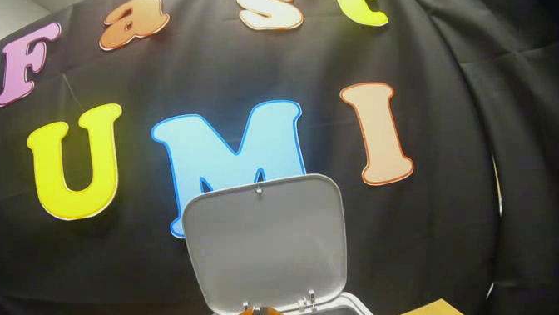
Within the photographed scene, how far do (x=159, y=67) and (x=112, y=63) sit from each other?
0.486ft

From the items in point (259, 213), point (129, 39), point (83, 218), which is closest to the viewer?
point (259, 213)

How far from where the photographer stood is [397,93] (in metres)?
0.660

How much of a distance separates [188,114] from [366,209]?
19.29 inches

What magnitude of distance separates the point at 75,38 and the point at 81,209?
61.0 centimetres

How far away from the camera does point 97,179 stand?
0.514 metres

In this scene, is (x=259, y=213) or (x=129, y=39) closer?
(x=259, y=213)

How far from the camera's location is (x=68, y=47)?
1.823 ft

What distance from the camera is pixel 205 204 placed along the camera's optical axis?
0.257 meters

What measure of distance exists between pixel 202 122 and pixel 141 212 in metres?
0.269

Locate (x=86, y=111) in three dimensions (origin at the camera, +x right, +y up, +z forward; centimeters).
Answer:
(-48.8, 15.8, 54.0)

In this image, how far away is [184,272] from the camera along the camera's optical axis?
51.8 centimetres

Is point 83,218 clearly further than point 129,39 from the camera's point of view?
No

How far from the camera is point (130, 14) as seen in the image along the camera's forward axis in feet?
1.978

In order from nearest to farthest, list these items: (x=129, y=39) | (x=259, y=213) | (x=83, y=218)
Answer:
(x=259, y=213)
(x=83, y=218)
(x=129, y=39)

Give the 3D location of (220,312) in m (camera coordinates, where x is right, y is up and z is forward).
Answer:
(-0.073, -0.216, 0.271)

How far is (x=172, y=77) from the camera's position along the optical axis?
0.588m

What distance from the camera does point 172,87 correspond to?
58.4cm

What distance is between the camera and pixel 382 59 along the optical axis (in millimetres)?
669

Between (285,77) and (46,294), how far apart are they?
93.6cm

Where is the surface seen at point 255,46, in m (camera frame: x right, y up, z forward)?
(-0.055, 0.328, 0.629)

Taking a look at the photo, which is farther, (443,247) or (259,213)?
(443,247)

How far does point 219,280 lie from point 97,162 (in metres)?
0.468
